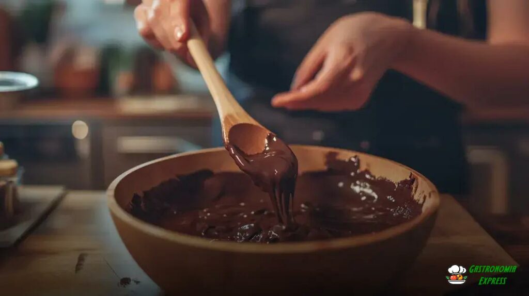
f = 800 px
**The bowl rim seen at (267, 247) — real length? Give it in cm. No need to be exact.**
25 cm

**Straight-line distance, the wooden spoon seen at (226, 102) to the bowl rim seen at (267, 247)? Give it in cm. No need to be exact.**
27 cm

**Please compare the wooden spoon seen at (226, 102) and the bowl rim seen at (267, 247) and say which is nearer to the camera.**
the bowl rim

